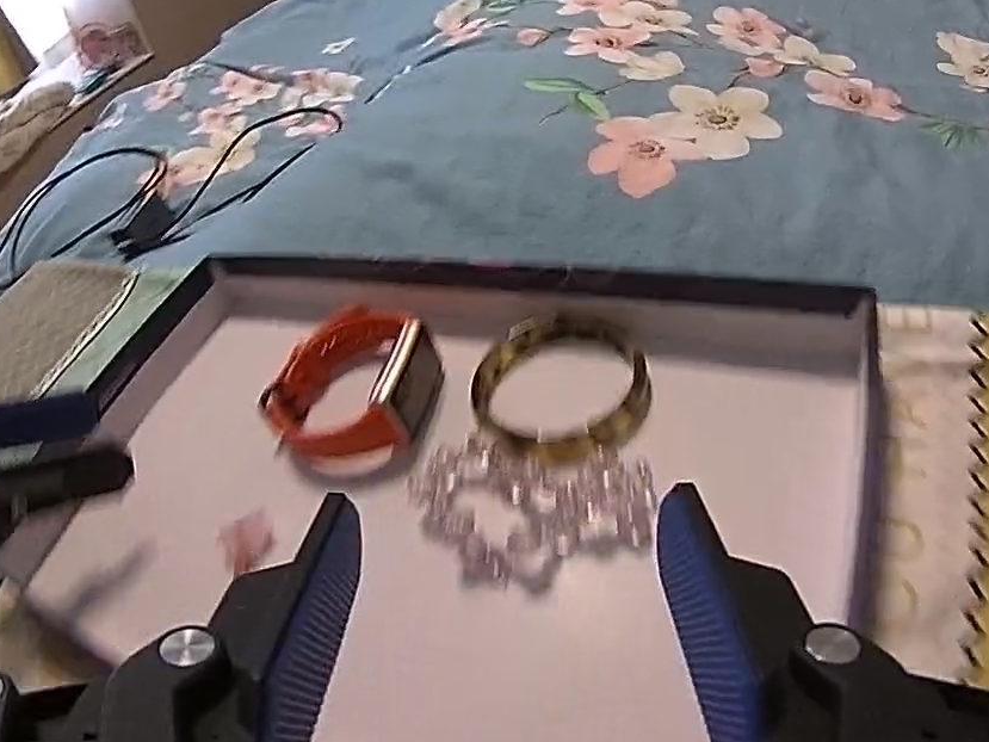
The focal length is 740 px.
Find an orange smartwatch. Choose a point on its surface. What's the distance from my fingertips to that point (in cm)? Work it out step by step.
Where the fingertips would meet: at (511, 530), depth: about 12.9 cm
Orange smartwatch: at (405, 394), depth: about 25.2 cm
Ahead = object depth - fingertip depth = 25.2 - 12.9 = 12.3 cm
Right of the fingertips: about -3.6 cm
Down from the fingertips: about -1.4 cm
Distance = sqrt(ahead^2 + right^2 + down^2) = sqrt(12.3^2 + (-3.6)^2 + (-1.4)^2) = 12.9 cm
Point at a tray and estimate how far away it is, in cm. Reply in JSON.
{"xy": [524, 727], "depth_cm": 17.3}
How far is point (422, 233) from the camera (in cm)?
49.4
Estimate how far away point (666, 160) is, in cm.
46.8
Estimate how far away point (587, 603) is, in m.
0.20
